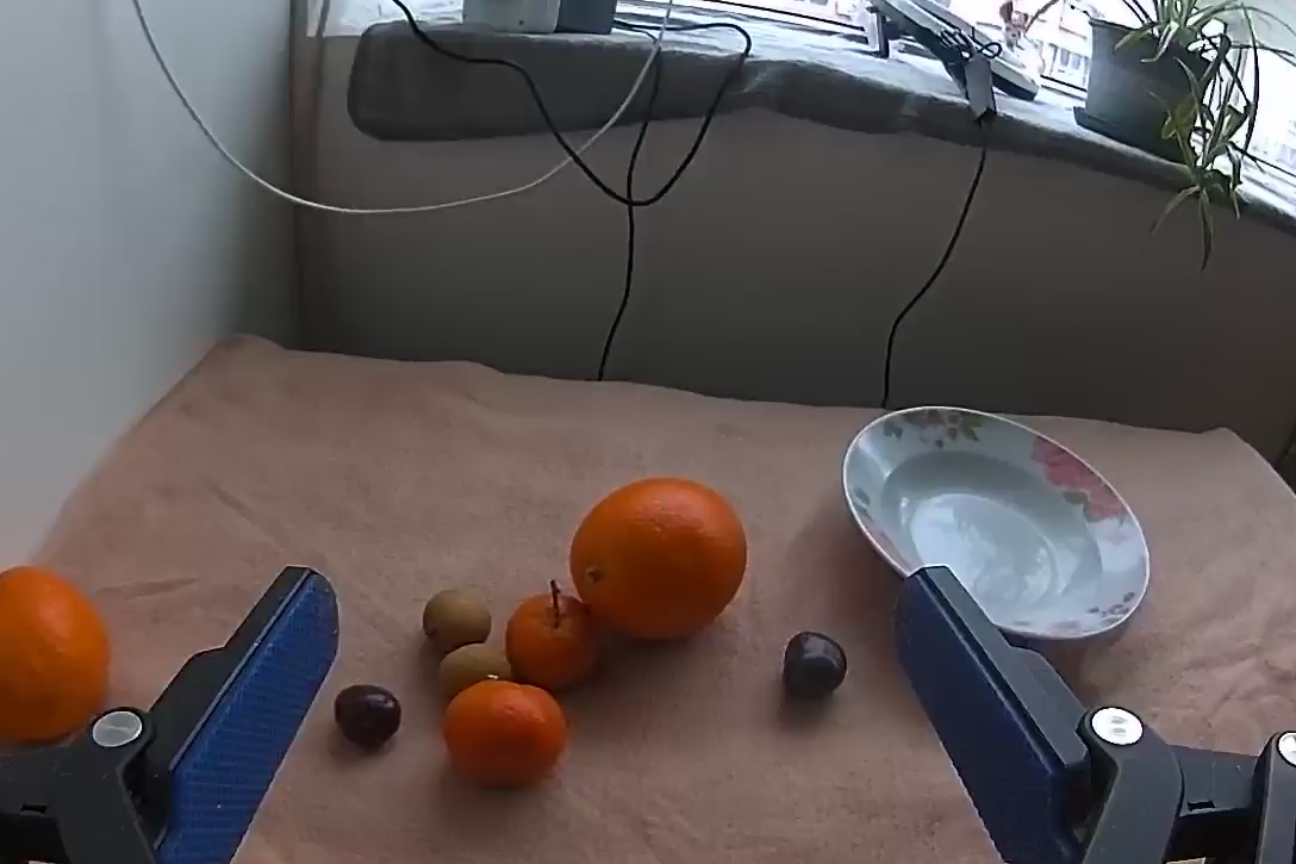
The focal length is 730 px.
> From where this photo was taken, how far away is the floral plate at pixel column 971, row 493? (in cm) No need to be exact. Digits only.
38
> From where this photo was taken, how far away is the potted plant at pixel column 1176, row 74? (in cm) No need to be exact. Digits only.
46
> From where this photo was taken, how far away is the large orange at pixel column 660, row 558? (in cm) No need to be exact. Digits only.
26
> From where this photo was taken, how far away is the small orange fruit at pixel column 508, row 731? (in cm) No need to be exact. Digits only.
21
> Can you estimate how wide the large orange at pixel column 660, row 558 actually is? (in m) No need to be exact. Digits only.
0.07
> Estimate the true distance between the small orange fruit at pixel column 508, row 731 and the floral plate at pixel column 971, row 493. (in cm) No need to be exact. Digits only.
29
